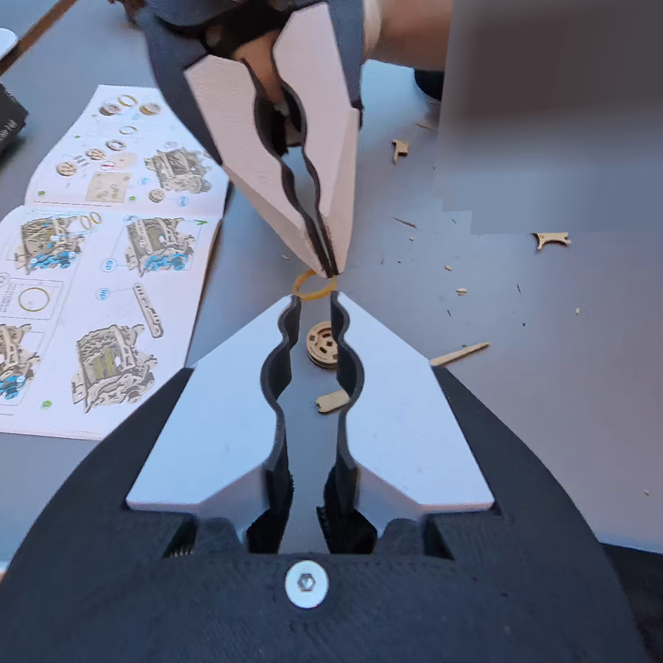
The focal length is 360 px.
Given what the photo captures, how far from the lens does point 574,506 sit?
0.065 m

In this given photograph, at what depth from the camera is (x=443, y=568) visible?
0.052 metres

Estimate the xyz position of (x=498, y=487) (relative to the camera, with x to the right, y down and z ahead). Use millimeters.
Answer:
(30, 28, 68)

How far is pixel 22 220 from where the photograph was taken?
23.5 centimetres

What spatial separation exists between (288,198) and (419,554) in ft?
0.434

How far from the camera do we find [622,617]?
52mm

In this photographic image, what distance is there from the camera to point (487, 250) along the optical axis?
246 mm

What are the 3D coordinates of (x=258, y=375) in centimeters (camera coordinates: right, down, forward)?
(-1.9, 1.1, 9.2)

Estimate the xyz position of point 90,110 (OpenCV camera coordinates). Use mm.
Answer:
(-206, -188, 302)

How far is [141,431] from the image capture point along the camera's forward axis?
7.6 centimetres

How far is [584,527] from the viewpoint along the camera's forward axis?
0.203ft

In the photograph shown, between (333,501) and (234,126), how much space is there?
16.9 cm

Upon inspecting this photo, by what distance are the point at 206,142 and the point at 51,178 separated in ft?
0.608

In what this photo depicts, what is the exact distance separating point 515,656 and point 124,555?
5.6 cm

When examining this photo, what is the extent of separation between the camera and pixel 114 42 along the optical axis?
0.357 metres

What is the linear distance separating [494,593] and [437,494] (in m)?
0.017

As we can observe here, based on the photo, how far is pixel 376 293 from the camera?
0.227 metres
